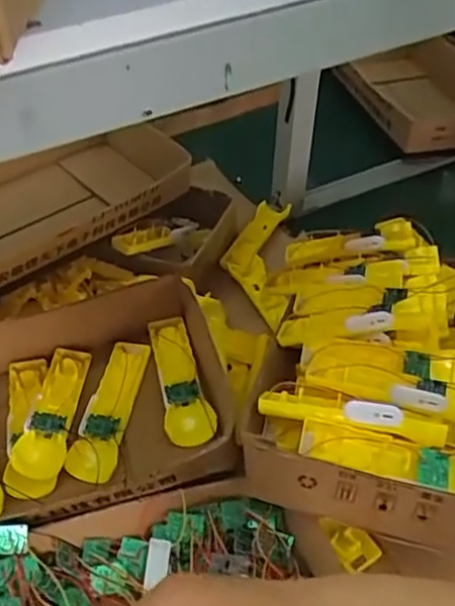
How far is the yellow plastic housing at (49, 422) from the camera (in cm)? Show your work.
Edges: (85, 352), (27, 477)
Real span ≈ 14.8 cm
Span in the image = √((85 − 27)² + (477 − 352)²) = 138 px
Focal length ≈ 640 px
Depth = focal length × real span ÷ span in the image = 640 × 14.8 ÷ 138 = 68.6 cm
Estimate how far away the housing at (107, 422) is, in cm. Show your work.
Edges: (127, 342), (84, 482)
Real span ≈ 15.8 cm
Span in the image = √((127 − 84)² + (482 − 342)²) = 146 px
Depth = focal length × real span ÷ span in the image = 640 × 15.8 ÷ 146 = 69.3 cm
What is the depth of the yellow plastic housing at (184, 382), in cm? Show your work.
Edges: (174, 317), (194, 446)
Real span ≈ 14.3 cm
Span in the image = √((194 − 174)² + (446 − 317)²) = 131 px
Depth = focal length × real span ÷ span in the image = 640 × 14.3 ÷ 131 = 69.9 cm
